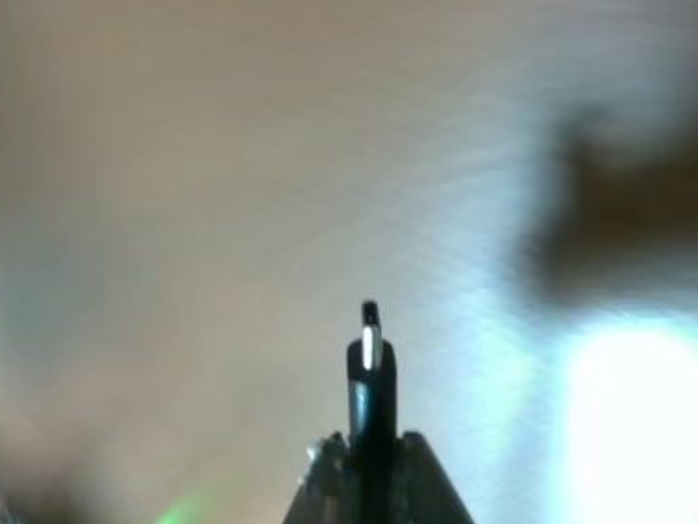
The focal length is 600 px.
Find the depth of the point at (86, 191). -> 231 millimeters
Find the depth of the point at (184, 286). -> 209 millimeters
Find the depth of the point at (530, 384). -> 125 millimeters
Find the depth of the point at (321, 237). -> 151 millimeters
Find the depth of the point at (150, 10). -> 160 millimeters
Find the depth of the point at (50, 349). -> 340 millimeters
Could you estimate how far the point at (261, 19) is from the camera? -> 135 millimeters
